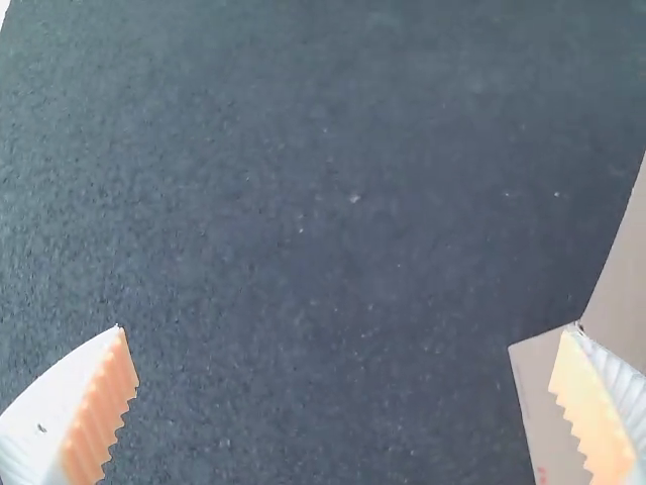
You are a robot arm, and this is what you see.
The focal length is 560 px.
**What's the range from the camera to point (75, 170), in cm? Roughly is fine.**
33 cm

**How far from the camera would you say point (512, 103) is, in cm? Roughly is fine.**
35 cm

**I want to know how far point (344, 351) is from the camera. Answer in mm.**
305 mm

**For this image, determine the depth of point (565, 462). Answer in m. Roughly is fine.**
0.23 m

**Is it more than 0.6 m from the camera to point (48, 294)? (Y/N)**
N

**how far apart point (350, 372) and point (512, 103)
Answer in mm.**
207 mm

